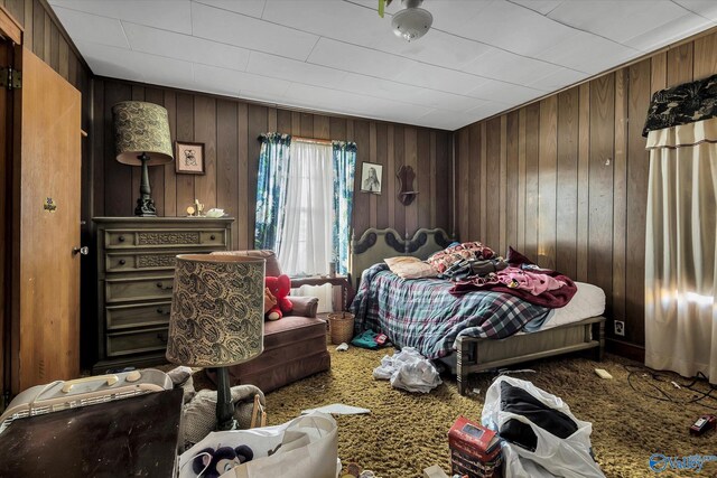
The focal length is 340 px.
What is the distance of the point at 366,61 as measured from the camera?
2.79 metres

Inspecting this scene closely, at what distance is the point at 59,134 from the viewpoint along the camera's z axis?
6.71 ft

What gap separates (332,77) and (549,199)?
252cm

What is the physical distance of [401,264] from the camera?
141 inches

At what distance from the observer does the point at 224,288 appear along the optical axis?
99cm

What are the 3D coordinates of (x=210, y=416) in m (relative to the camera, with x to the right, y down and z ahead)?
(-0.57, 0.68, 1.31)

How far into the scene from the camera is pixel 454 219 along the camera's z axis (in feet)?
15.9

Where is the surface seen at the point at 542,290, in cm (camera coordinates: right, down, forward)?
(135, 38, 250)

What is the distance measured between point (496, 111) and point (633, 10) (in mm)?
1902

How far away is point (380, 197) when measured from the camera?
4379 millimetres

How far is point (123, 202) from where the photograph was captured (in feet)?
10.4

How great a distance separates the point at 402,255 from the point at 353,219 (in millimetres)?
795

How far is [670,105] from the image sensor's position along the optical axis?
100 inches

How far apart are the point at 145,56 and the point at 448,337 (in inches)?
125

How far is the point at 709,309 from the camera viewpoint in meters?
2.38

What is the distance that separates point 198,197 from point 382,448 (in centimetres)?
286

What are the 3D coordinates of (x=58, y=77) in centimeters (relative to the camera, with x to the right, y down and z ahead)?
(-178, -96, 203)

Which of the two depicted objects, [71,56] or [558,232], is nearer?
[71,56]

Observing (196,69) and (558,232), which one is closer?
(196,69)

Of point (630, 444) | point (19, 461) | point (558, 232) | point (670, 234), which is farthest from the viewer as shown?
point (558, 232)

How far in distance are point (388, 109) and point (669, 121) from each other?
8.18 feet

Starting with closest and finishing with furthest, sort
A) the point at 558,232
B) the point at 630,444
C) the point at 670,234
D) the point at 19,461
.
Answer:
the point at 19,461
the point at 630,444
the point at 670,234
the point at 558,232
